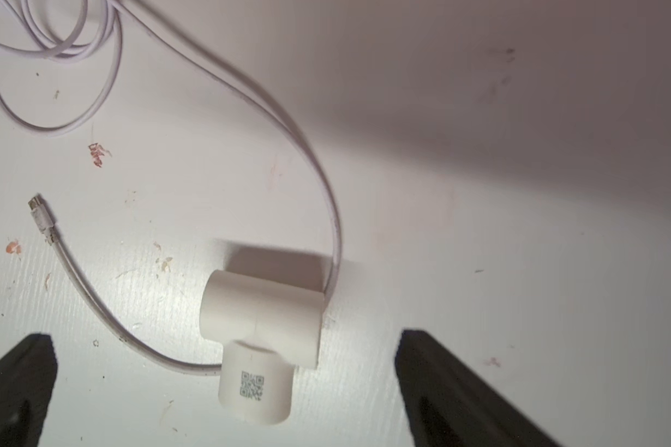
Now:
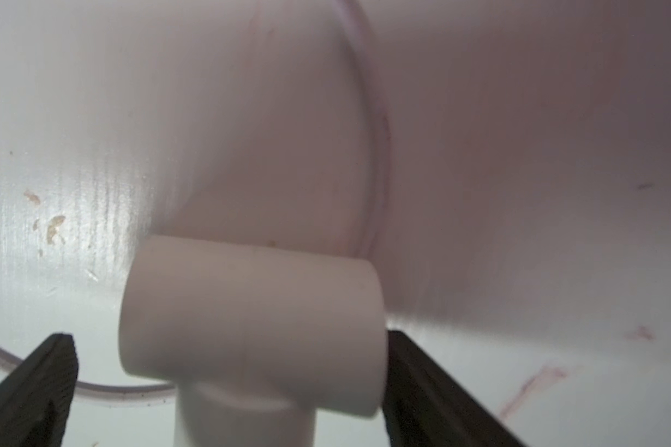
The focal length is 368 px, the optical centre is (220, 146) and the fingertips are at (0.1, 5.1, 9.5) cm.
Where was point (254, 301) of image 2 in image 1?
[262, 302]
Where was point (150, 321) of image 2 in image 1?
[213, 307]
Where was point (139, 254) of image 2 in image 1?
[209, 280]
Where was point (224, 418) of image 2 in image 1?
[244, 355]
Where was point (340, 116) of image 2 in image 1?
[315, 218]
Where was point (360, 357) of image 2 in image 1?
[310, 332]
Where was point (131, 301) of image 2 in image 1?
[207, 296]
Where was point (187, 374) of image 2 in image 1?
[228, 335]
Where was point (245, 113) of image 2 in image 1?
[267, 212]
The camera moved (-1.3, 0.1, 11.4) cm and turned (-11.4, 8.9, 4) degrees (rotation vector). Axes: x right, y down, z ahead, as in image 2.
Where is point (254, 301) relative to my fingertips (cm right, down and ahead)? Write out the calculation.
In image 1: (262, 302)
Lens distortion: small, but non-square pixels can throw off triangulation
Depth ≈ 8.6 cm
Right of the camera ≈ 0.8 cm
Down from the camera ≈ 3.4 cm
Offset = (right, down, depth) − fingertips = (0.8, 3.4, 8.6) − (0.1, 5.1, 9.5) = (0.7, -1.7, -0.9) cm
If I closed now, would that point be between the fingertips? no
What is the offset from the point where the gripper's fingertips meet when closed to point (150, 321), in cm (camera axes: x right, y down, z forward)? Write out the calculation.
In image 1: (213, 307)
Lens distortion: small, but non-square pixels can throw off triangulation
Depth ≈ 8.8 cm
Right of the camera ≈ -1.7 cm
Down from the camera ≈ 3.9 cm
Offset = (right, down, depth) − fingertips = (-1.7, 3.9, 8.8) − (0.1, 5.1, 9.5) = (-1.8, -1.2, -0.7) cm
If I closed now, would that point be between the fingertips? maybe
